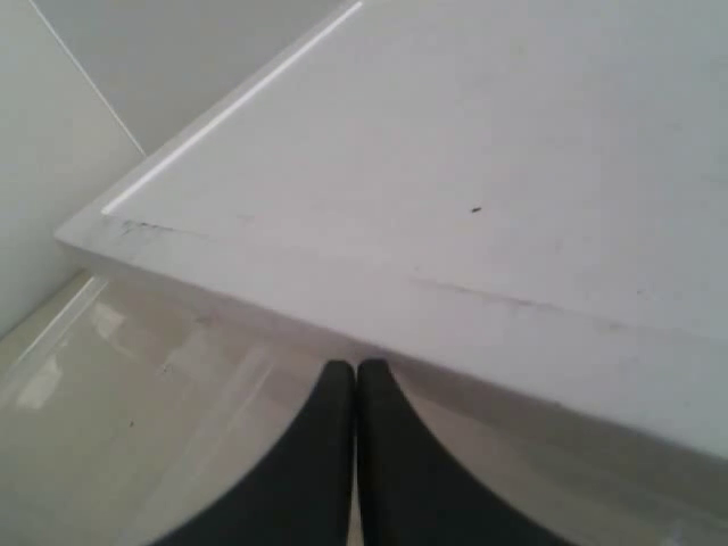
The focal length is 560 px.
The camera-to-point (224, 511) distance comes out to 6.6 centimeters.
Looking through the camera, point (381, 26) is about 30.9 centimeters away.
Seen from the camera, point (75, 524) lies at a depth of 44.2 centimeters.
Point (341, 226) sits 16.9 centimeters from the camera.
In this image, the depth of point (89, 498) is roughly 45.8 centimeters.
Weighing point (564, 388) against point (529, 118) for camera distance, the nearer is point (564, 388).
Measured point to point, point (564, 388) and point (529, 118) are 10.3 centimeters apart.
